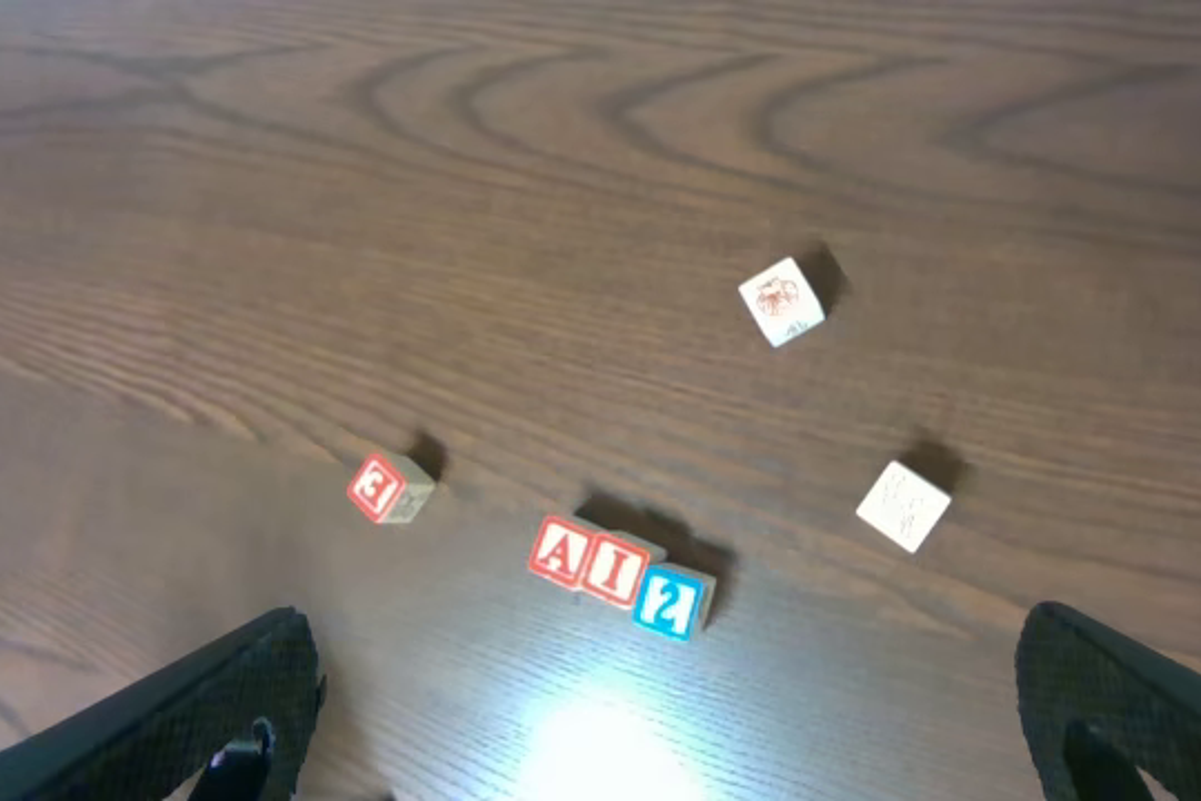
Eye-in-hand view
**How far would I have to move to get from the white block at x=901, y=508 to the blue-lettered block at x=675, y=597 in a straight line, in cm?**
Approximately 11.3 cm.

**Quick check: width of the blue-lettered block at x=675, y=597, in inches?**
Approximately 1.3 in.

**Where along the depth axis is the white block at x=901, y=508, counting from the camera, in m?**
Approximately 0.320 m.

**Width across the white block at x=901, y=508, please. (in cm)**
Approximately 2.9 cm.

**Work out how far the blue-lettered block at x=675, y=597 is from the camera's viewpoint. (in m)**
Approximately 0.344 m.

